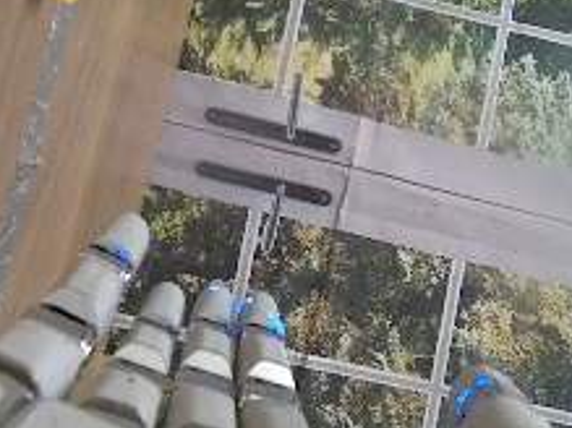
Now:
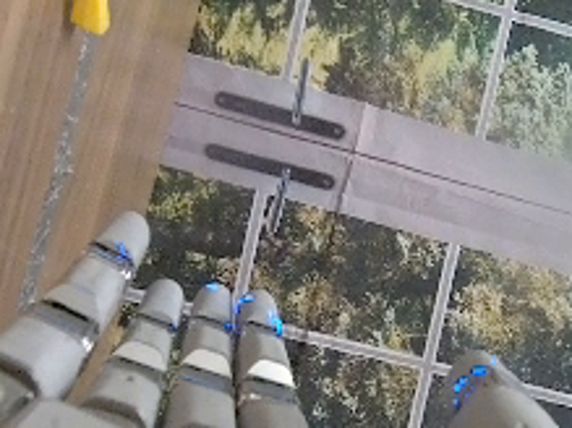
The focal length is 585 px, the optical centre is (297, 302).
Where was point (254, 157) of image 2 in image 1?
[247, 174]
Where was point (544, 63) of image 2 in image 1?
[544, 73]
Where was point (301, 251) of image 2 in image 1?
[298, 270]
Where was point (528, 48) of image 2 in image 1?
[527, 57]
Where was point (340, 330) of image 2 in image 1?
[342, 353]
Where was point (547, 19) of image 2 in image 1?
[545, 29]
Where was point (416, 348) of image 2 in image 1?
[423, 370]
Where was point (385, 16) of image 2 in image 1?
[379, 29]
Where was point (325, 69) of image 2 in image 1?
[318, 83]
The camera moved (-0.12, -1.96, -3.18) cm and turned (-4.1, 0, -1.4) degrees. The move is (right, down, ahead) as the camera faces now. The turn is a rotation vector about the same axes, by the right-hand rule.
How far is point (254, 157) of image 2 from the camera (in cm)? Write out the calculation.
Match in image 1: (247, 174)
Lens distortion: small, but non-square pixels can throw off triangulation
Depth ≈ 55.1 cm
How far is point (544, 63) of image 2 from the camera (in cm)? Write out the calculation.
Match in image 1: (544, 73)
Lens distortion: small, but non-square pixels can throw off triangulation
Depth ≈ 57.4 cm
